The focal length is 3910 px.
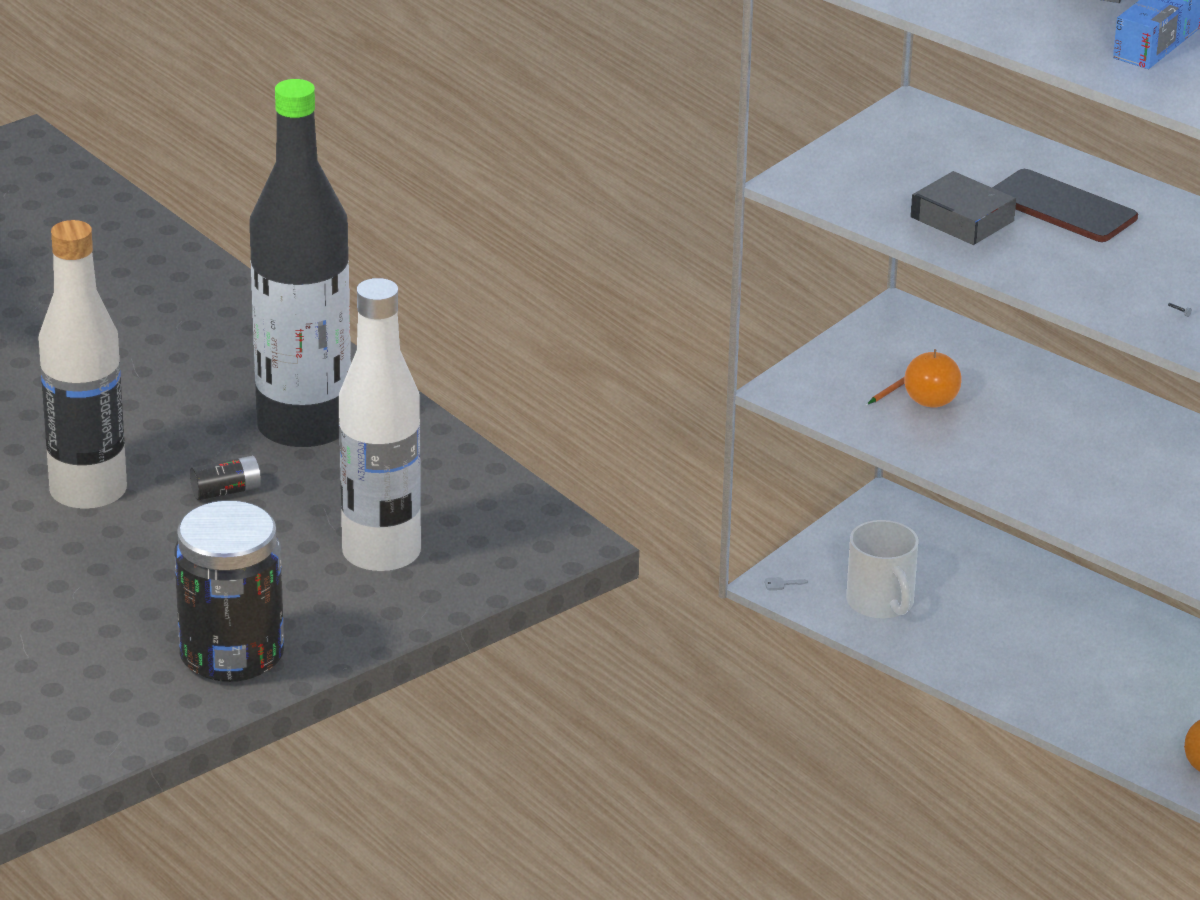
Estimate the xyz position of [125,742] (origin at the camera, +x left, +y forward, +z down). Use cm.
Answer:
(33.7, 278.0, 20.8)

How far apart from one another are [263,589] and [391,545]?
0.172 m

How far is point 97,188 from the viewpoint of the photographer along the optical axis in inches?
135.45

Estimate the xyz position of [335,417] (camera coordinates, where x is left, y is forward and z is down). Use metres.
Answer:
(0.210, 3.099, -0.026)

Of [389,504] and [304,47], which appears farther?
[304,47]

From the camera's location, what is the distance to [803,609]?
175.60 inches

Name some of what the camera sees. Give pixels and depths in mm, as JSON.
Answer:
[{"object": "jar", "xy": [229, 591], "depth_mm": 2791}]

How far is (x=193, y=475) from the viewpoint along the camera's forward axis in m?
3.029

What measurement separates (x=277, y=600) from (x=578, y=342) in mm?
2153

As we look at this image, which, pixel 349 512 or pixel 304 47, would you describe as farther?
pixel 304 47

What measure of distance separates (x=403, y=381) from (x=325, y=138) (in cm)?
253.7

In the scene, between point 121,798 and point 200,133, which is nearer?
point 121,798

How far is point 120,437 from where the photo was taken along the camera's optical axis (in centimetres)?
301.4

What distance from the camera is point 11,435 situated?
3.108 m

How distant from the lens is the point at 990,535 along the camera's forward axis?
15.062ft

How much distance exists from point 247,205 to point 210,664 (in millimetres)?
2456

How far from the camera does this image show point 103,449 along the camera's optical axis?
300.1 cm

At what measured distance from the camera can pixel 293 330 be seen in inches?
119.75
